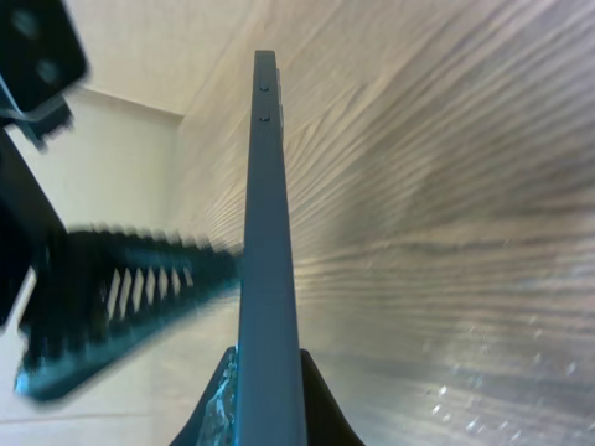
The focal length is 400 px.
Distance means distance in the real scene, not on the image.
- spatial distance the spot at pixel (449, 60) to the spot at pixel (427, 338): 16 cm
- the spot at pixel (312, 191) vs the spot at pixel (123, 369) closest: the spot at pixel (312, 191)
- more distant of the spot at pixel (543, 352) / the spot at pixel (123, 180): the spot at pixel (123, 180)
